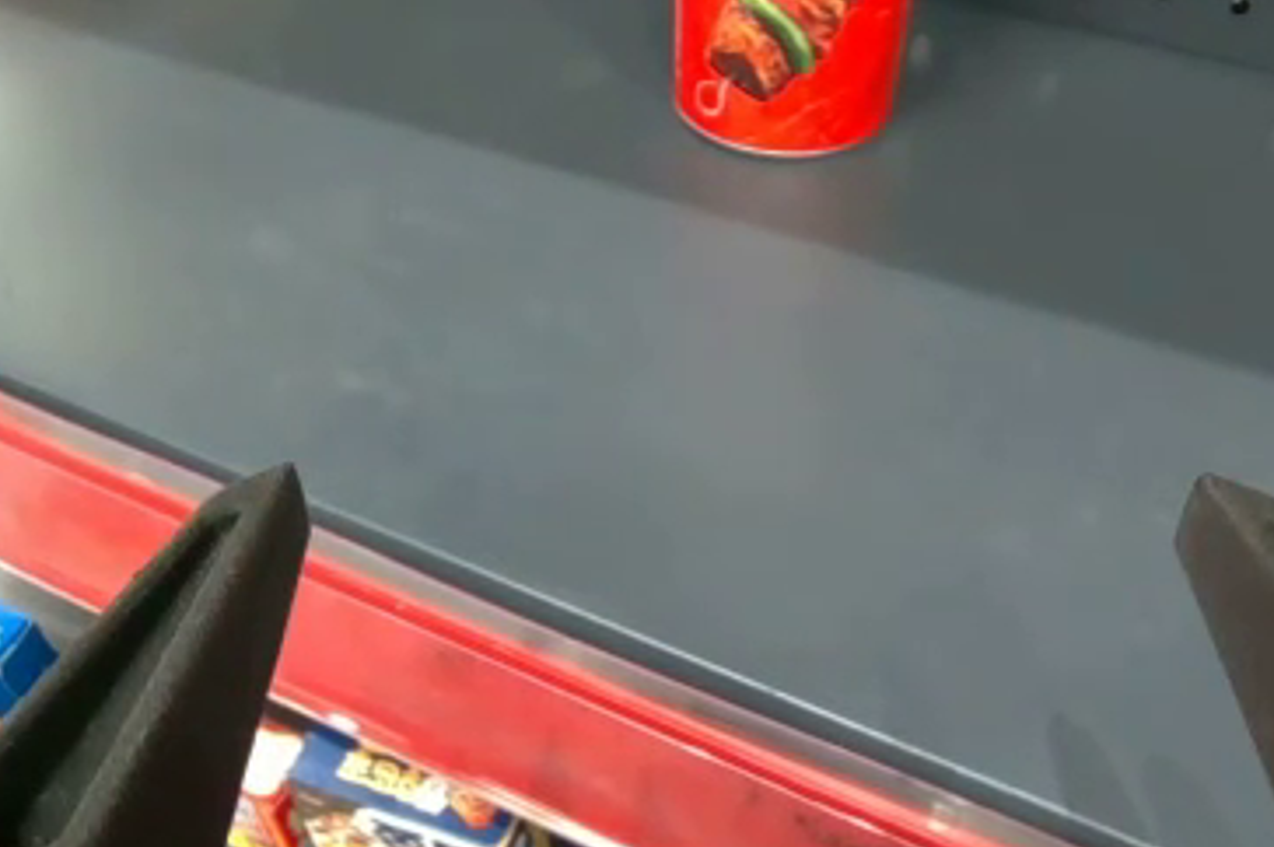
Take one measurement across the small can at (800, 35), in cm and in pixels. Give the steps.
Physical size: about 6.1 cm
Edges: (677, 35), (904, 35)
Size in pixels = 904 - 677 = 227 px
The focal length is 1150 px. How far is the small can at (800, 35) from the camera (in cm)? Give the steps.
Distance = focal length * physical size / size in pixels = 1150 * 6.1 / 227 = 30.9 cm
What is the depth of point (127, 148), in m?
0.313
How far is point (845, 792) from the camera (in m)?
0.203
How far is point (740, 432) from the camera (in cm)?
25.5
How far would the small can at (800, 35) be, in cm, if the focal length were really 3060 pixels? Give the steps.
Distance = focal length * physical size / size in pixels = 3060 * 6.1 / 227 = 82.2 cm
